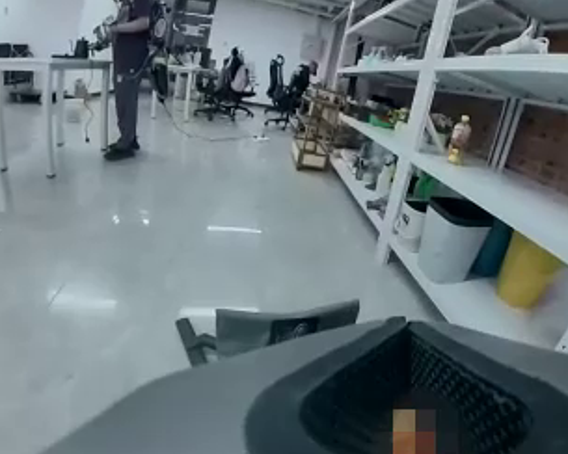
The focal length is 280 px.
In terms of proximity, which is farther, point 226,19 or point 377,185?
point 226,19

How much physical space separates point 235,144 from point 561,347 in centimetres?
343.6

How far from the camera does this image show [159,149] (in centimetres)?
280.2

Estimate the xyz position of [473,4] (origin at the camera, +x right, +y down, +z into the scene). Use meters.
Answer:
(0.741, -0.984, 0.785)

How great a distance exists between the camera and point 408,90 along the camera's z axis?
2.232 metres

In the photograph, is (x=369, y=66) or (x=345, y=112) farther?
(x=345, y=112)

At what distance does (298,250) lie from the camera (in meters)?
1.484

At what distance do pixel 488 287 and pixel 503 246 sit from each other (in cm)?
17.8

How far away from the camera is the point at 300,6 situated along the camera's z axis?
5.217 m

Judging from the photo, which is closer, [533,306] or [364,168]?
[533,306]

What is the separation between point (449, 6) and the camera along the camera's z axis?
2.587ft

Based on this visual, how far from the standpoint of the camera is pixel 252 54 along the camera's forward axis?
5785 millimetres

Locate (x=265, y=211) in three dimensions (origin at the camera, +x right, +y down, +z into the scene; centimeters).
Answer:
(-12.0, -10.0, 187.6)

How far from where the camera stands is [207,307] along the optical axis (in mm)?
1104

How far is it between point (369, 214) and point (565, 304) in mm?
1100

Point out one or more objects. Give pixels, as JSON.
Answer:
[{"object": "person", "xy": [127, 56]}]

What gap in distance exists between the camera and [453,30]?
4.676 feet

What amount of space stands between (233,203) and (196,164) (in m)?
0.831
